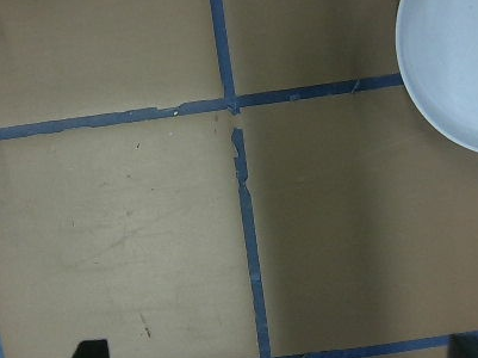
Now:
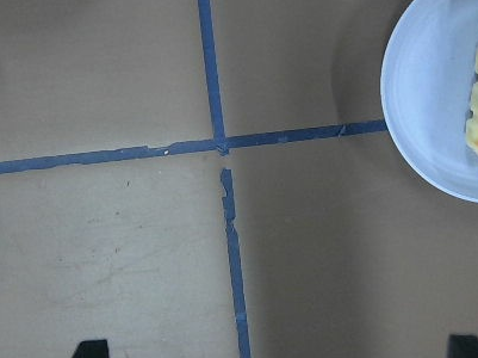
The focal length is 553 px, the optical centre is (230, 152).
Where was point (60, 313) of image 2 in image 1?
[74, 277]
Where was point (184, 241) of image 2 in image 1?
[196, 203]
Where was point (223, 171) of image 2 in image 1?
[234, 131]
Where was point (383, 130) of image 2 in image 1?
[398, 85]
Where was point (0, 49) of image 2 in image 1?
[3, 11]
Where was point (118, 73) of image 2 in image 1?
[124, 32]
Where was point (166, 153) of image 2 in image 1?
[175, 114]
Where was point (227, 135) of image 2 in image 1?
[237, 94]
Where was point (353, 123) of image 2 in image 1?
[367, 78]
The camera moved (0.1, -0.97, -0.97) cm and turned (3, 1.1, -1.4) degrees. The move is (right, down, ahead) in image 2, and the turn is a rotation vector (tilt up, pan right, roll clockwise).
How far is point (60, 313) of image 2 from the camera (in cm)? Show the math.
Same point in image 1: (74, 277)
Lens distortion: small
Without the rotation = (74, 277) rotated by (-3, -1.1, 1.4) degrees = (57, 305)
Disparity in y = 305 - 313 = -8 px, too small to triangulate
Estimated depth ~ 49.3 cm
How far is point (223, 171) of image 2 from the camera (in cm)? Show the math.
Same point in image 1: (234, 131)
Lens distortion: small
Without the rotation = (234, 131) rotated by (-3, -1.1, 1.4) degrees = (224, 160)
Disparity in y = 160 - 171 = -11 px
Pixels from centre = 160 - 152 = 8 px
Depth = (focal length * move down - pixels from centre * move ahead) / disparity = (553 * (-0.97) - 8 * (-0.97)) / (-11) = (-536.41 - (-7.76)) / (-11) = -528.65 / (-11) = 48.1 cm
